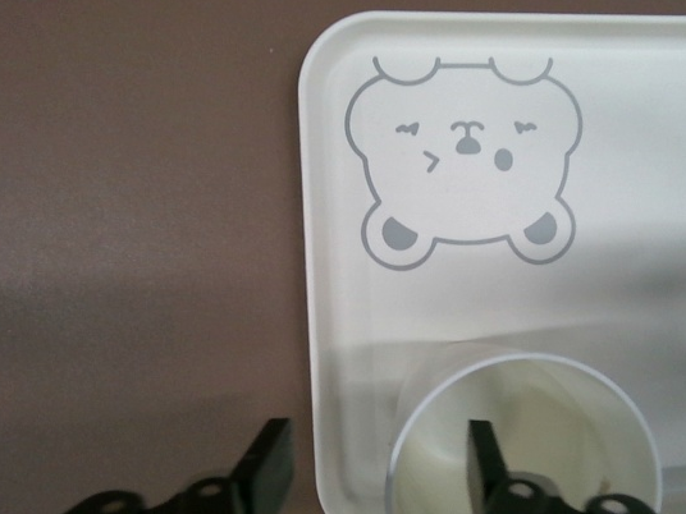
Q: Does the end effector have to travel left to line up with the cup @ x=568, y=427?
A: no
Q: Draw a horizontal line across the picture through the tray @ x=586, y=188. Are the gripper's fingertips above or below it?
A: below
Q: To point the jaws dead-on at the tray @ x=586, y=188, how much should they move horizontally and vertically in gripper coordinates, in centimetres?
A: 8.8 cm right, 9.5 cm up
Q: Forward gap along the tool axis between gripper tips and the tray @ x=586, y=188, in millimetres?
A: approx. 62 mm
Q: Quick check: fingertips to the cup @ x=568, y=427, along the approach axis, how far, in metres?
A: approx. 0.024 m
